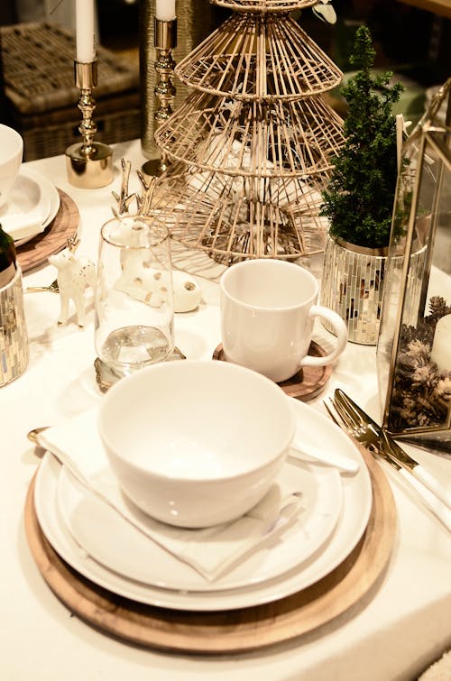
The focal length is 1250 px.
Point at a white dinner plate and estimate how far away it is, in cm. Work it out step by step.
Location: (224, 597)
Edges: (61, 556), (367, 516)
Span in pixels = sqrt((367 - 61)**2 + (556 - 516)**2) = 309 px
True span ~ 23.1 cm
Depth = focal length * true span / span in pixels = 1250 * 23.1 / 309 = 93.4 cm
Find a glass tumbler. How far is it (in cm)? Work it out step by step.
Location: (134, 293)
Edges: (133, 371), (134, 216)
Span in pixels = sqrt((134 - 133)**2 + (371 - 216)**2) = 155 px
True span ~ 14.3 cm
Depth = focal length * true span / span in pixels = 1250 * 14.3 / 155 = 115.3 cm
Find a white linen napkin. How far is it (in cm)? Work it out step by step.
Location: (174, 539)
Edges: (39, 442), (266, 539)
Span in pixels = sqrt((266 - 39)**2 + (539 - 442)**2) = 247 px
True span ~ 18.9 cm
Depth = focal length * true span / span in pixels = 1250 * 18.9 / 247 = 95.6 cm
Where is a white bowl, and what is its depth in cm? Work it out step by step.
Location: (196, 439)
Edges: (102, 439), (291, 437)
Span in pixels = sqrt((291 - 102)**2 + (439 - 437)**2) = 189 px
True span ~ 15.1 cm
Depth = focal length * true span / span in pixels = 1250 * 15.1 / 189 = 99.9 cm
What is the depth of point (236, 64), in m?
1.363
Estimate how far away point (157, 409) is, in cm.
100.7
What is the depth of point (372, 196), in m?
1.170
